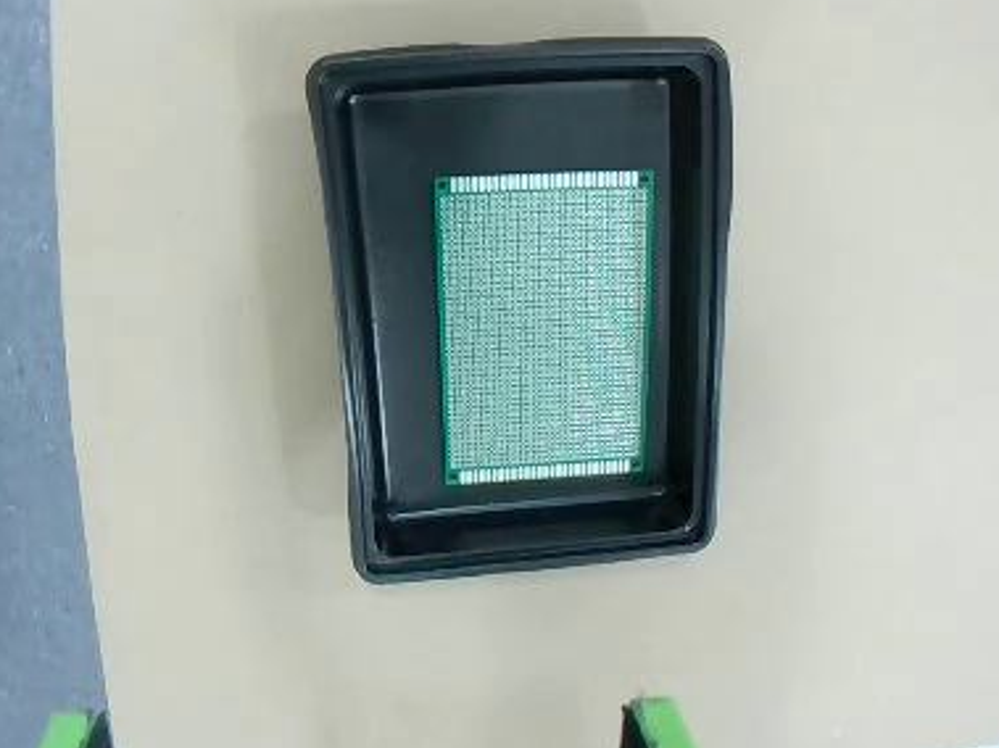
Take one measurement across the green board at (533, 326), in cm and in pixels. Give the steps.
Real size ≈ 8.0 cm
Opposite edges: (442, 330), (650, 323)
Size in the image = √((650 - 442)² + (330 - 323)²) = 208 px
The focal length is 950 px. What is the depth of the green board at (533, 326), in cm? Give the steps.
Distance = focal length × real size / size in the image = 950 × 8.0 / 208 = 36.5 cm
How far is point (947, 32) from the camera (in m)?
0.302
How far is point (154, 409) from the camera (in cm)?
36.3
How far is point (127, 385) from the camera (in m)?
0.359
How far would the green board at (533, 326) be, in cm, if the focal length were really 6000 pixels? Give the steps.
Distance = focal length × real size / size in the image = 6000 × 8.0 / 208 = 230.8 cm
